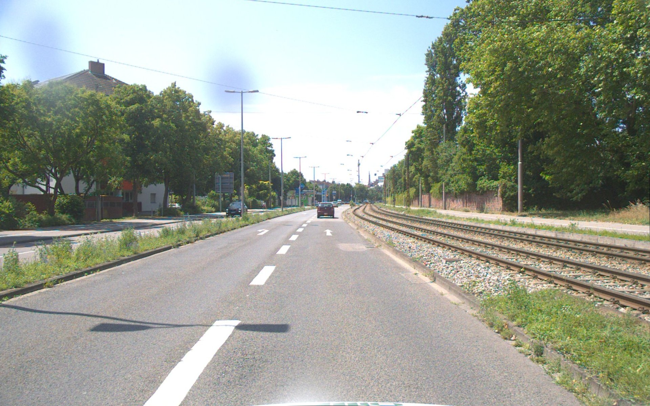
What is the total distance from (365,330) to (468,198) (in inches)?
2093

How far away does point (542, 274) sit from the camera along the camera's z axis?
32.9 ft

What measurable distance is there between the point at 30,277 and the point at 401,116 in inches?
859

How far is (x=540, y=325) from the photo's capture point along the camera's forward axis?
591 centimetres

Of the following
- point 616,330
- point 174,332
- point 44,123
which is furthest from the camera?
point 44,123

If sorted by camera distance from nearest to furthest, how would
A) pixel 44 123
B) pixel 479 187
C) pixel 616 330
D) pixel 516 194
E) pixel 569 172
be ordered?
1. pixel 616 330
2. pixel 44 123
3. pixel 569 172
4. pixel 516 194
5. pixel 479 187

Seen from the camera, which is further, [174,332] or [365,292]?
[365,292]

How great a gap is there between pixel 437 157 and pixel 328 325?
66.3 metres

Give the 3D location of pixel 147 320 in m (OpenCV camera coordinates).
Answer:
(-2.38, 1.50, 7.09)

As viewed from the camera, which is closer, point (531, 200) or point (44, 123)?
point (44, 123)

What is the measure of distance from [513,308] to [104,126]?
127ft

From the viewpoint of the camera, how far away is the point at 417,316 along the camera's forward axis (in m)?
7.30

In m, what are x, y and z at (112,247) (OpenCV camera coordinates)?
(-5.37, 1.13, 13.49)

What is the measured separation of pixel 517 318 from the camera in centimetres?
662

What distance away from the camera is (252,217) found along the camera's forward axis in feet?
131

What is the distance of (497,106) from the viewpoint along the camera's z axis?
34.0m

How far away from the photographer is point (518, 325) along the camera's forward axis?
6.43 m

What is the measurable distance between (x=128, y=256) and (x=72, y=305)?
6.06 meters

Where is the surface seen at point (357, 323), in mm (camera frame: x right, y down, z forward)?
(338, 1473, 6817)

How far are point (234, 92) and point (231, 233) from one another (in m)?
14.3

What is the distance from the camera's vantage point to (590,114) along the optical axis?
36218 millimetres

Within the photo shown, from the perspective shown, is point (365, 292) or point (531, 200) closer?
point (365, 292)

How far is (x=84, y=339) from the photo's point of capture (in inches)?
241
